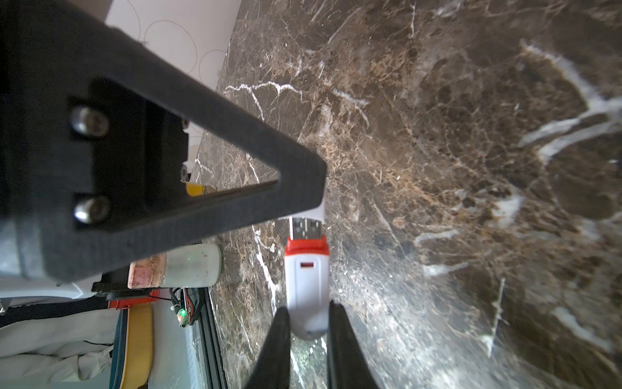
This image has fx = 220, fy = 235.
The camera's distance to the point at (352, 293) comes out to 0.161 m.
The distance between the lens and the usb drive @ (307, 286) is 0.087 m.
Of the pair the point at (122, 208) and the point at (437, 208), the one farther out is the point at (437, 208).
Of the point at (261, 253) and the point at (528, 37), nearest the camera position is the point at (528, 37).
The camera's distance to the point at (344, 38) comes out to 0.206 m.
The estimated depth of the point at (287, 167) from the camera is 0.067 m.
